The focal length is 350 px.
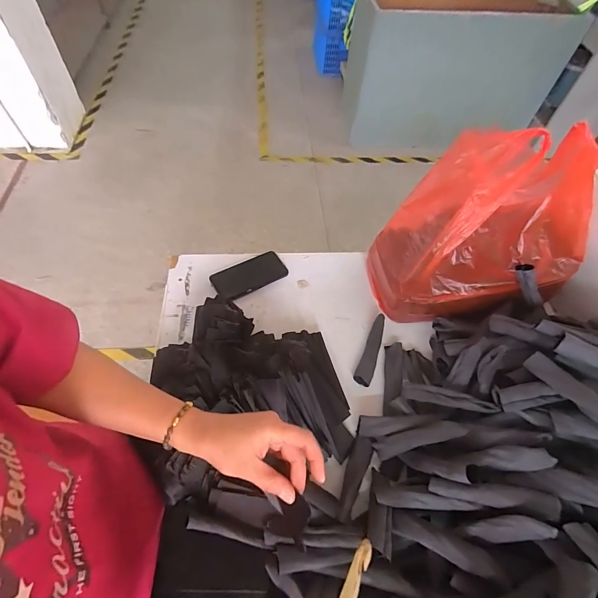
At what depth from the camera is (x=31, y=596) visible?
221 millimetres

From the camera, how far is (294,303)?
0.776 meters

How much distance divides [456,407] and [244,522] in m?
0.378

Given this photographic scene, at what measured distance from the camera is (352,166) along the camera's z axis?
2.288 metres

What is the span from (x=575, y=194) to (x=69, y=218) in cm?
217.5

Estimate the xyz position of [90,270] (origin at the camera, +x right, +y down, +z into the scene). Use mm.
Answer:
(-1047, -144, 1754)

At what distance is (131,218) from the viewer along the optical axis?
6.284 feet

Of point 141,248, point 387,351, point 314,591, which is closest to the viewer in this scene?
point 314,591

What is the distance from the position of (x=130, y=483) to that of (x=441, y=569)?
0.435 m

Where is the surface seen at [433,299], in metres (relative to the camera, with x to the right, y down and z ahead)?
(0.258, 0.000, 0.673)

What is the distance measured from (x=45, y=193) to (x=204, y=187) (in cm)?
89.2

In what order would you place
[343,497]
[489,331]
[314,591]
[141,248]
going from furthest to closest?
1. [141,248]
2. [489,331]
3. [343,497]
4. [314,591]

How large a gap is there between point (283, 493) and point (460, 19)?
261.7 centimetres

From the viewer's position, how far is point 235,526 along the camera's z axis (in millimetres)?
505

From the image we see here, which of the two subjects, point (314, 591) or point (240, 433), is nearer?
point (240, 433)

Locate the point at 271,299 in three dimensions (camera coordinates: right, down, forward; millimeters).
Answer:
(-61, 2, 776)

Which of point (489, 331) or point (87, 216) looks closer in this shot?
point (489, 331)

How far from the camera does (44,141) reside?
2.170 meters

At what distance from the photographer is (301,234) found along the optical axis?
6.760 ft

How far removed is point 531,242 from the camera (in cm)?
63.8

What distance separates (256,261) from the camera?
0.813 metres

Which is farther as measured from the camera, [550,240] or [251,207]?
[251,207]

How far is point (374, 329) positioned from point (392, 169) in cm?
170.0
